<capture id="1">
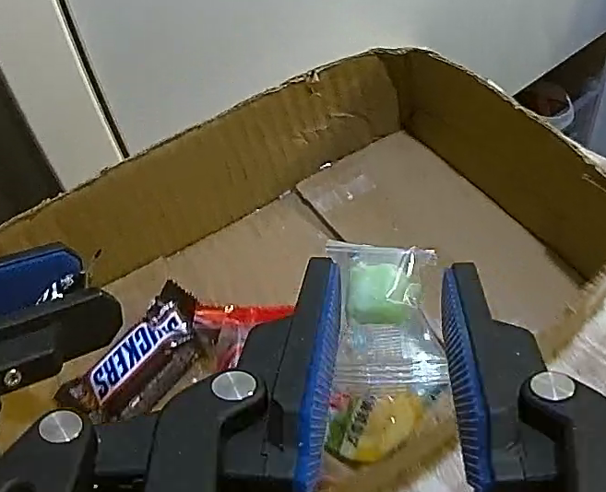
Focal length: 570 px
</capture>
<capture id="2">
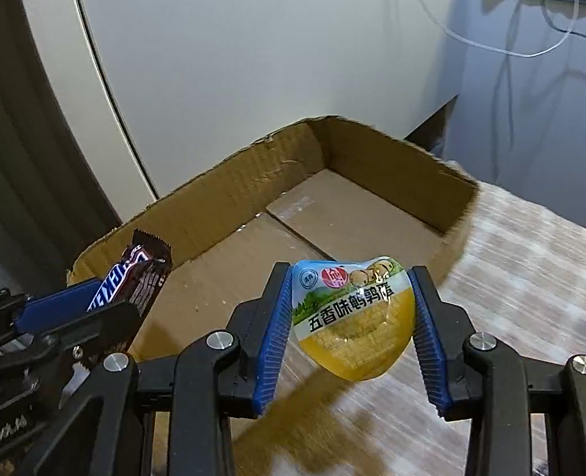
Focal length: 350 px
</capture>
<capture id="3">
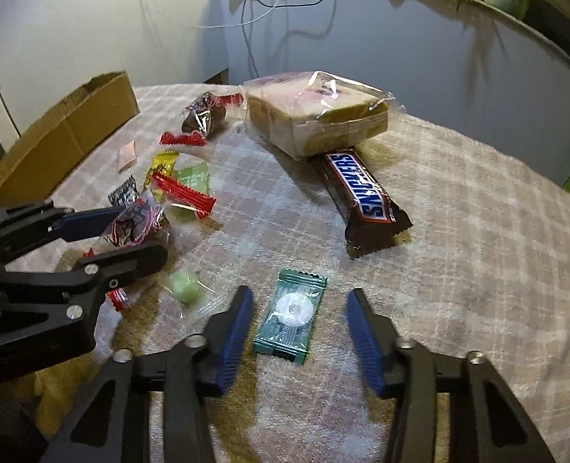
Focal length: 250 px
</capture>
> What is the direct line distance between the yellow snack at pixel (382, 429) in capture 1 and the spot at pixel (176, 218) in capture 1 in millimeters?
Around 145 mm.
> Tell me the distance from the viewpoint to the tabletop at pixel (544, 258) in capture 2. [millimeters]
The tabletop at pixel (544, 258) in capture 2 sits about 224 mm away.
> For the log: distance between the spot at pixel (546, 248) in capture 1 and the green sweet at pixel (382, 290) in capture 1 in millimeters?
My estimate is 148 mm.
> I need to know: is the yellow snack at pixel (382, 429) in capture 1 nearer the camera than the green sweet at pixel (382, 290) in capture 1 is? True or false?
false
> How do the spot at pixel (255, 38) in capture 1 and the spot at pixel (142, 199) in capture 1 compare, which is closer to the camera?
The spot at pixel (142, 199) in capture 1 is closest.
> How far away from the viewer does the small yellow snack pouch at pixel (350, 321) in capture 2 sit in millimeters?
102 mm from the camera.
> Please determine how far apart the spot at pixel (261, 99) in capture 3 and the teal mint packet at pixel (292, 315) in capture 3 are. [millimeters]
155 mm
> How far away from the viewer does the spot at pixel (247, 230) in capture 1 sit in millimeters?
I'd estimate 300 mm.
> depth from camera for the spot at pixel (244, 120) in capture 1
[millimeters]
274 mm or so.
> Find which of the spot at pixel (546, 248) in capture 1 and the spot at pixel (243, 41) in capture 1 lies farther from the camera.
The spot at pixel (243, 41) in capture 1 is the farther one.
